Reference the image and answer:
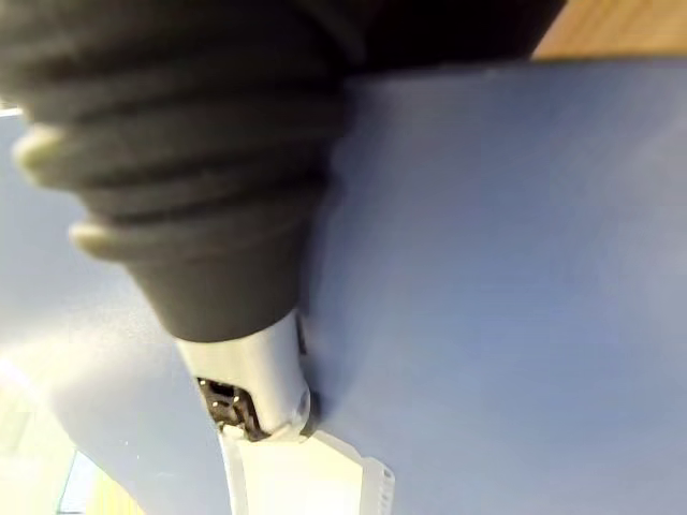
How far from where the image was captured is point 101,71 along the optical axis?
0.090 metres

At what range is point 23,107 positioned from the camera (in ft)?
0.282

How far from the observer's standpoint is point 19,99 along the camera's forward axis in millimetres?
90

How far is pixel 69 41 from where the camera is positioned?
0.091 m

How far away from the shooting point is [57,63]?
0.303 ft
